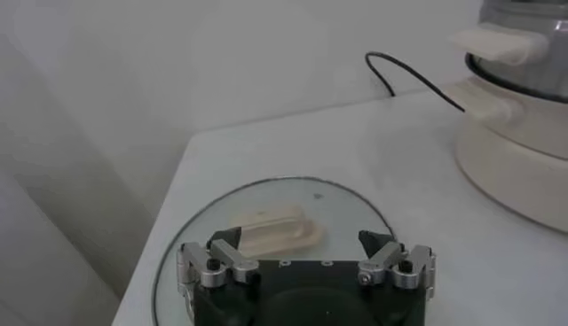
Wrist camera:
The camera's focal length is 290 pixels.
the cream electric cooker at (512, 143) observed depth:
0.30 m
